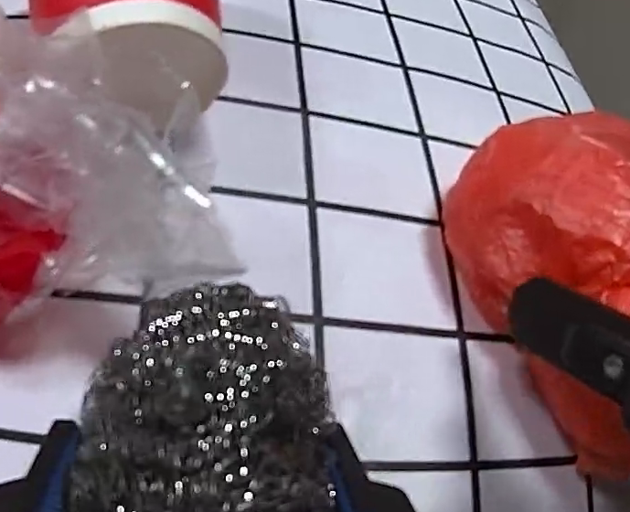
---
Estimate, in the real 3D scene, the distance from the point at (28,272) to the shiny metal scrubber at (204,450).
Looks like 4.9 centimeters.
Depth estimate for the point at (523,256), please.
Around 14.9 centimeters.
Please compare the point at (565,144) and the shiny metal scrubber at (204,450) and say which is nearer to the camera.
Going with the shiny metal scrubber at (204,450).
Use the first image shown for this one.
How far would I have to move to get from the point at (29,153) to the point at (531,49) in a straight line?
Close to 25.6 centimeters.
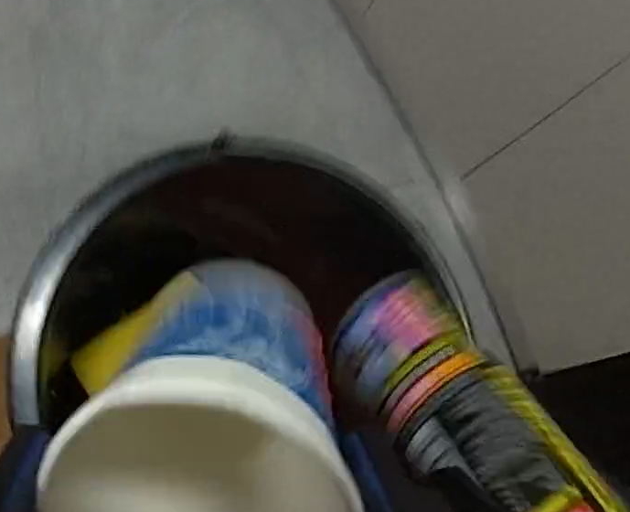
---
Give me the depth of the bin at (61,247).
Roughly 22.4 centimeters.
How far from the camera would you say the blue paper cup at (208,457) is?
The blue paper cup at (208,457) sits about 9.1 centimeters away.
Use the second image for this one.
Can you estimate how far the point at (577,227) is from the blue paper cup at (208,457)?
Close to 98.5 centimeters.
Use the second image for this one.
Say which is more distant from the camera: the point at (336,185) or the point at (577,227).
Farther: the point at (577,227)
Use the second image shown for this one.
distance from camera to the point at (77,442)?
Looks like 8.8 centimeters.
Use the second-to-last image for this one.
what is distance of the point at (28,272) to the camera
Looks like 9.9 centimeters.
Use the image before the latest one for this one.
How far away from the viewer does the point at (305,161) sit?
17.5 centimeters from the camera.
